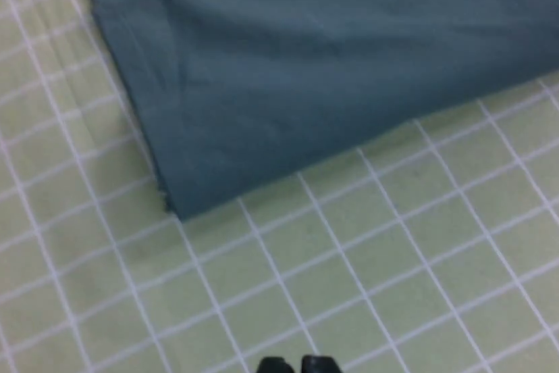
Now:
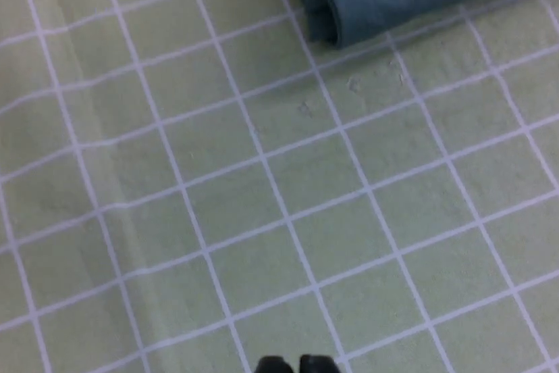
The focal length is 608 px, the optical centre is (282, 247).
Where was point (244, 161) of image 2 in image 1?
[264, 278]
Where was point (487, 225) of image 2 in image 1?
[460, 314]
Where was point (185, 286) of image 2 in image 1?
out of view
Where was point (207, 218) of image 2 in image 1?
[240, 329]
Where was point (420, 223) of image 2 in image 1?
[408, 316]
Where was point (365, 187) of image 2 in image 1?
[361, 290]
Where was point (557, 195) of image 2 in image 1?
[514, 281]
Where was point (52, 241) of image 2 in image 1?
[123, 361]
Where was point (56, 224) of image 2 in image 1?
[124, 346]
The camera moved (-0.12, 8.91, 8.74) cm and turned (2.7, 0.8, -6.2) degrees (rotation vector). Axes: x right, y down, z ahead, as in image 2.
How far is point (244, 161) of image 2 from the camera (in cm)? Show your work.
Same point in image 1: (264, 278)
Lens distortion: small
With the camera's turn undone = (264, 278) rotated by (-2.7, -0.8, 6.2) degrees = (251, 304)
Shift in y = 304 - 161 = 143 px
Pixels from centre = 304 - 247 = 57 px
Depth = (focal length * move down - pixels from centre * move ahead) / shift = (608 * 8.91 - 57 * 8.74) / 143 = (5417.28 - 498.18) / 143 = 4919.1 / 143 = 34.4 cm
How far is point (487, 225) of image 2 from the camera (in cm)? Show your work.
Same point in image 1: (460, 314)
Lens distortion: small
With the camera's turn undone = (460, 314) rotated by (-2.7, -0.8, 6.2) degrees = (442, 361)
Shift in y = 361 - 225 = 136 px
Pixels from centre = 361 - 247 = 114 px
Depth = (focal length * move down - pixels from centre * move ahead) / shift = (608 * 8.91 - 114 * 8.74) / 136 = (5417.28 - 996.36) / 136 = 4420.92 / 136 = 32.5 cm
